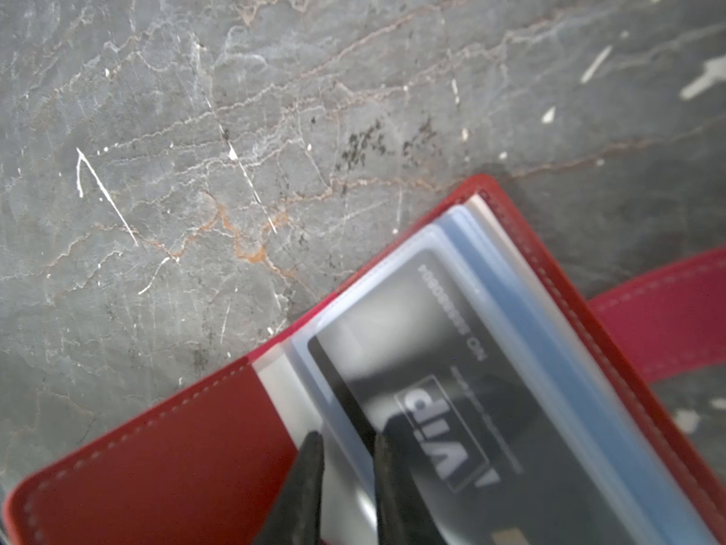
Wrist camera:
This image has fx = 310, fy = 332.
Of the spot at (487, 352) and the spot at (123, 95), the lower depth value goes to the spot at (487, 352).
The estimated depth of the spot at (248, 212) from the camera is 121 mm.
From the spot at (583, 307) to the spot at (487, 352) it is 25 mm.
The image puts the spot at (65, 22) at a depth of 156 mm.
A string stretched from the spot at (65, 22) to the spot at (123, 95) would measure 63 mm.
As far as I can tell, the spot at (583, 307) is 77 mm from the camera.
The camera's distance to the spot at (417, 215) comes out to 95 mm.
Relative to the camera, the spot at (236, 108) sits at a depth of 117 mm.
